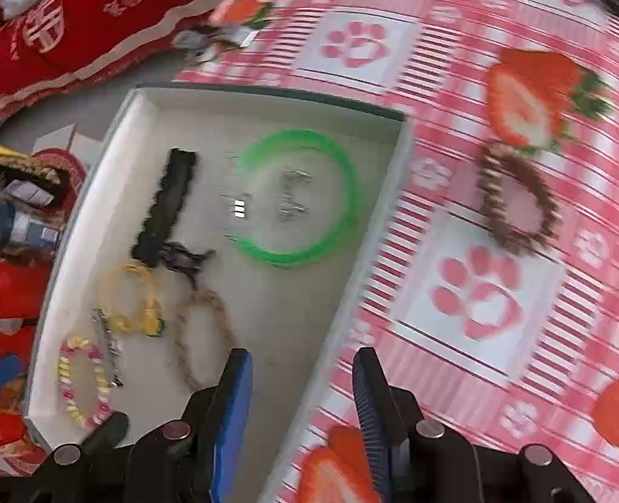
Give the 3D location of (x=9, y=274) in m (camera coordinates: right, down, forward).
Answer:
(-0.470, 0.031, 0.444)

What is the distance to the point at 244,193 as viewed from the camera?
0.706 feet

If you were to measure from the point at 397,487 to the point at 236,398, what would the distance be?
0.159 ft

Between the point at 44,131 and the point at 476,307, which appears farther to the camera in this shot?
the point at 44,131

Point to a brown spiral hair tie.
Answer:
(516, 199)

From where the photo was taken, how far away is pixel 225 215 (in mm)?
220

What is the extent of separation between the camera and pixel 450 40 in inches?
7.88

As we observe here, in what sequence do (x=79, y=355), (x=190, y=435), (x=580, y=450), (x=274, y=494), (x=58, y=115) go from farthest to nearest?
(x=58, y=115) → (x=79, y=355) → (x=274, y=494) → (x=580, y=450) → (x=190, y=435)

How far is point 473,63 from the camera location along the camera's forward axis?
0.192m

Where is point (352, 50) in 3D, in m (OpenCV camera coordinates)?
(0.029, -0.135, 0.223)

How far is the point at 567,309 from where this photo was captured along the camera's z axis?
151 millimetres

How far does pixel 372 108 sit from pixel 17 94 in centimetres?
171.4

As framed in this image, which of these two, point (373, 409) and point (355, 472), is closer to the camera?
point (373, 409)

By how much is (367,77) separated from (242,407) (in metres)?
0.201

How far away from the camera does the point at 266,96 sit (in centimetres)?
20.1

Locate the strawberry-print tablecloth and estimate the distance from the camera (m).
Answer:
(582, 368), 0.141 m

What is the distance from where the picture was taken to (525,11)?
0.608ft

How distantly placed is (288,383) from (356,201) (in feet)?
0.331

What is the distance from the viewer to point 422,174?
0.627 feet
